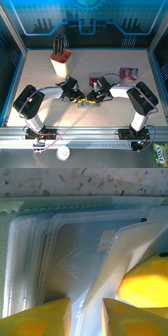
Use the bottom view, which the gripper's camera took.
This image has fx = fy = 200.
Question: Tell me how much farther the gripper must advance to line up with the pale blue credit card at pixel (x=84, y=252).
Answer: Looks like 1.0 centimeters.

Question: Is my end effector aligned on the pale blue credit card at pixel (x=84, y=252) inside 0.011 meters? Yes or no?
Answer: No.

